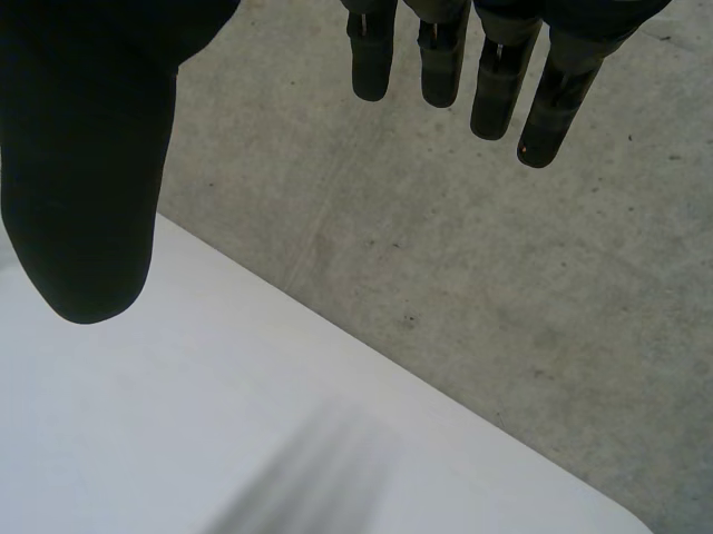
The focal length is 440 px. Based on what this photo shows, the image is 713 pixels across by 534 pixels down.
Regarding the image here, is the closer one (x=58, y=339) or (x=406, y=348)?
(x=58, y=339)

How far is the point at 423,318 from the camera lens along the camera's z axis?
2.246 ft

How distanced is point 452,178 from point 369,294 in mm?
221

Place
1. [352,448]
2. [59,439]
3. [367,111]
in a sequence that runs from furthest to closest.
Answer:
1. [367,111]
2. [352,448]
3. [59,439]

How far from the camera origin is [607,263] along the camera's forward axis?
0.591 metres

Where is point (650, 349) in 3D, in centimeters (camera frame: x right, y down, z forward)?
(40.2, 11.7, 58.8)

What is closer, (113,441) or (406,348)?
(113,441)

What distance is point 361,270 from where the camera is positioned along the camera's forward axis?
708mm

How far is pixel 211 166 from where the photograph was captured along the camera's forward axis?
77.2 centimetres

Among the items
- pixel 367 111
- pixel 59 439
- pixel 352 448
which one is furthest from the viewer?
pixel 367 111

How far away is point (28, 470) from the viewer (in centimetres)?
35.1

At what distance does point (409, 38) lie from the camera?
63.6 cm

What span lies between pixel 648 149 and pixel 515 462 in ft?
1.486

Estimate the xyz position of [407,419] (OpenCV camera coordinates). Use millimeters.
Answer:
(73, 211, 589)

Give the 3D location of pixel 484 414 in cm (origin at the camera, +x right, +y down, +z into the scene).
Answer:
(20.2, 23.2, 67.1)

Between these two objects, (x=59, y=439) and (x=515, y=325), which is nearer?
(x=59, y=439)

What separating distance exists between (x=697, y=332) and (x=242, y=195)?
27.60 inches

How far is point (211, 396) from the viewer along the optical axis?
487 millimetres

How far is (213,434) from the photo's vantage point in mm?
447

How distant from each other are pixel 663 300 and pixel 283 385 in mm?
509

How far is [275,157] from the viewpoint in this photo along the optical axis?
2.394 feet

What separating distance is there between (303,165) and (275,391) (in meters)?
0.364

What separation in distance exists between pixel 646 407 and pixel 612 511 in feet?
0.500
